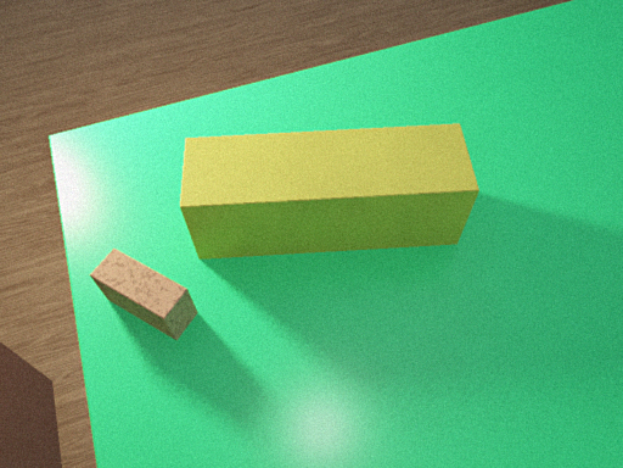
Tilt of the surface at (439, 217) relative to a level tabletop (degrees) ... 90
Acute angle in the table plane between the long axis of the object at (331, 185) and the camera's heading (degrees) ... 87
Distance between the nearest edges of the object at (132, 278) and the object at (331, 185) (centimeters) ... 4.6
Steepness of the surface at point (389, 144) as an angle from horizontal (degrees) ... 0
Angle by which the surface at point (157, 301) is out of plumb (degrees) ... 90
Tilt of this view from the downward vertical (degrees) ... 33
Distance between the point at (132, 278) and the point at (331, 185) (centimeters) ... 18.8
